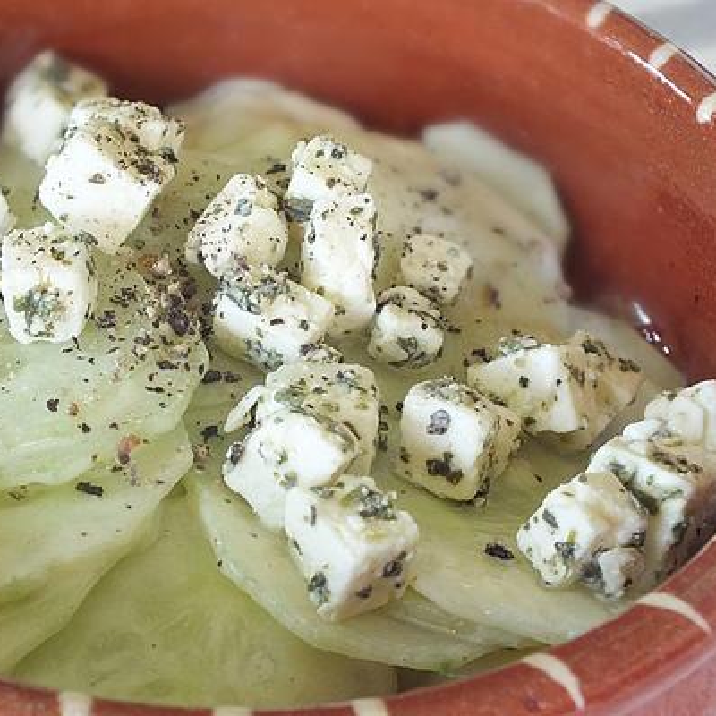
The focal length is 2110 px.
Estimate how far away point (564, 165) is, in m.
0.264
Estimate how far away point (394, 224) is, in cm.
25.2
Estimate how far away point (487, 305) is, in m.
0.250
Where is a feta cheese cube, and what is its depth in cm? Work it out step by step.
Location: (559, 385)
Opposite edges: (468, 371), (632, 396)
Apparent size = √((632 - 468)² + (396 - 371)²) = 166 px
Actual size ≈ 1.8 cm
Distance from the camera = focal length × actual size / apparent size = 2110 × 1.8 / 166 = 22.9 cm
